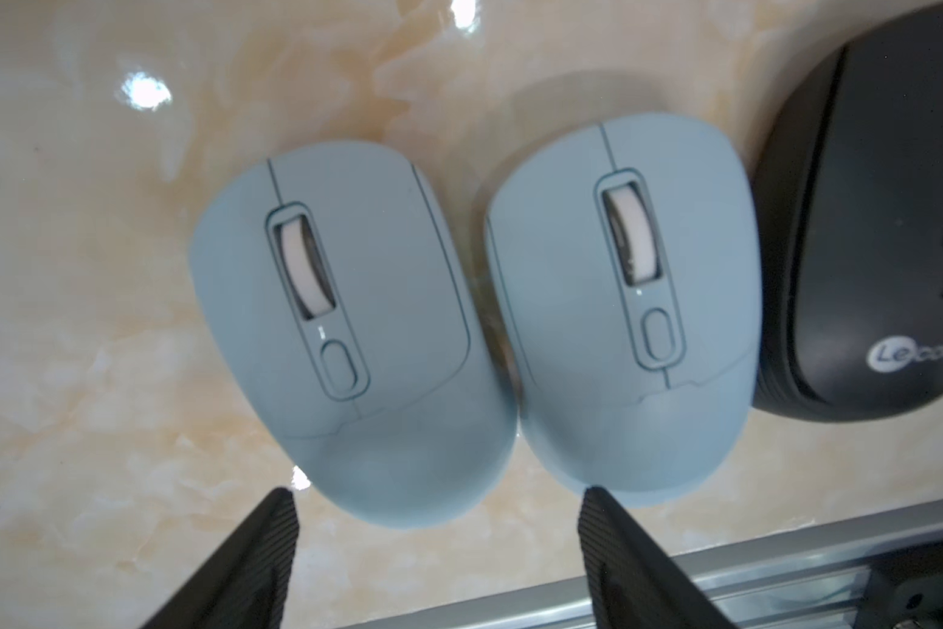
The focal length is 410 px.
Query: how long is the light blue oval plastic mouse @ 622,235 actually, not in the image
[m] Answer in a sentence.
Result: That's around 0.086 m.
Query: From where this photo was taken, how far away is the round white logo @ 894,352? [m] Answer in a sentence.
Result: It's about 0.093 m away.
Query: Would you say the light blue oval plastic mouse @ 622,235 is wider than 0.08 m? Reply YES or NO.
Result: NO
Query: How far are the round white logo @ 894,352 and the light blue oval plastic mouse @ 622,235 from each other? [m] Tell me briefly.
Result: Close to 0.071 m.
